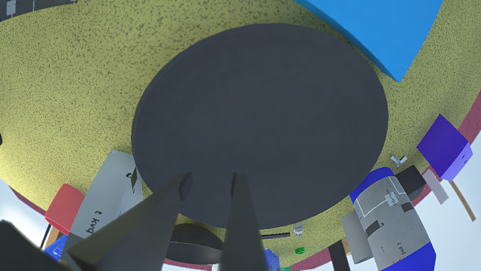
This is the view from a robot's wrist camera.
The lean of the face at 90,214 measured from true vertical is 0°.
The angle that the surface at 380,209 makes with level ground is 90°.
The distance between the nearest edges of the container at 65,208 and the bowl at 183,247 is 11.0 cm.
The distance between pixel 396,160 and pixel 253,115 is 18.1 cm.
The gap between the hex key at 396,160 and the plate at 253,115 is 4.1 cm.
